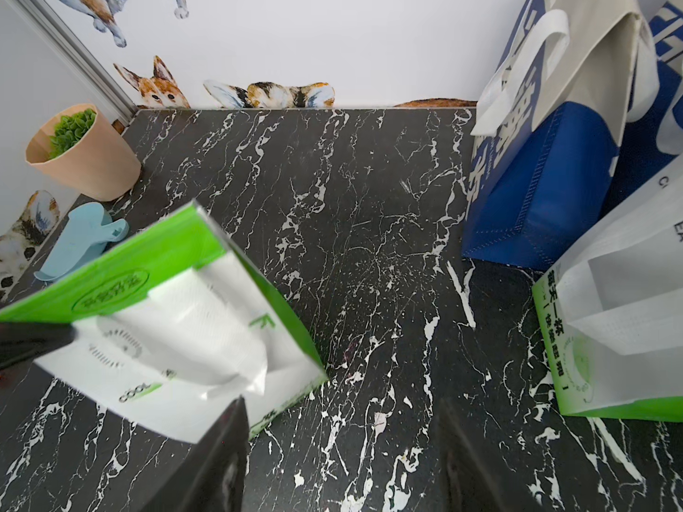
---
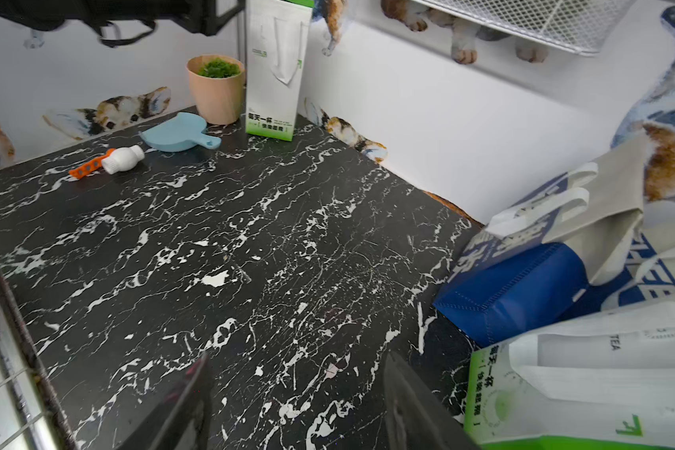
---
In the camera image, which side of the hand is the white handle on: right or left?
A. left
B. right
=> B.
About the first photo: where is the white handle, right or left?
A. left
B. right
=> B.
